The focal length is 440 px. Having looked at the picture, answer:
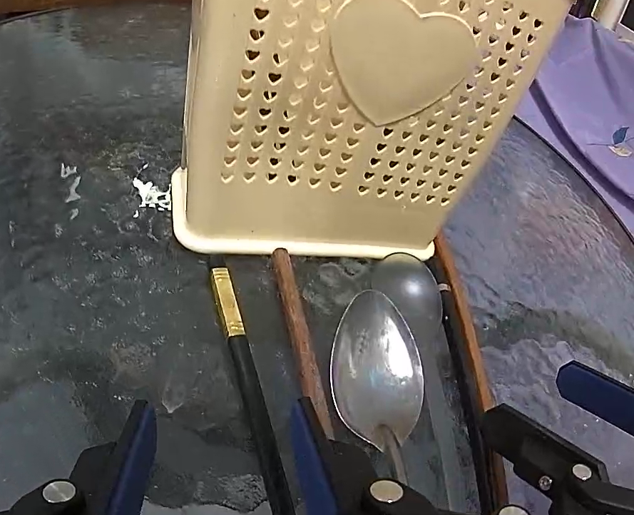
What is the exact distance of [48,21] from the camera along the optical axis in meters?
0.375

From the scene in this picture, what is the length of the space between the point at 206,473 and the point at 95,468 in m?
0.050

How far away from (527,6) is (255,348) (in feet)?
0.548

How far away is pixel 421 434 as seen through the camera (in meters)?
0.152

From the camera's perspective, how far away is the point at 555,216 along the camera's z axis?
1.143 feet

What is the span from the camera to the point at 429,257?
225 millimetres

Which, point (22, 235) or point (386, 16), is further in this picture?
point (22, 235)

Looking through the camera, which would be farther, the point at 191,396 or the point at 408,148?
the point at 408,148

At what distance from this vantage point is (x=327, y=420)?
0.462ft

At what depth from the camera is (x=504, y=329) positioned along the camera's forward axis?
214mm

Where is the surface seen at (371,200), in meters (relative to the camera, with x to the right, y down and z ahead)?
(0.024, -0.025, 0.188)

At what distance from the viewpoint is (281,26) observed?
0.121m

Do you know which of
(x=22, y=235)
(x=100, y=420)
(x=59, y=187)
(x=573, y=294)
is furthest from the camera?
(x=573, y=294)

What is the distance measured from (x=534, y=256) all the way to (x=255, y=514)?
9.87 inches

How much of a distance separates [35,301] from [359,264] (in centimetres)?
14.4

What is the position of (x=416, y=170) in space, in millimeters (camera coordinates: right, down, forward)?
(43, -37, 182)

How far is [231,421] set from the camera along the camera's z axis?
13.5 cm

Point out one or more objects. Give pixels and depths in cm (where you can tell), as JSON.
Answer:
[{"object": "cream plastic utensil holder", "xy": [354, 87], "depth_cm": 14.3}, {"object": "reddish-brown wooden chopstick", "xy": [298, 329], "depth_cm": 16.3}, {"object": "gold band", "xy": [227, 302]}]
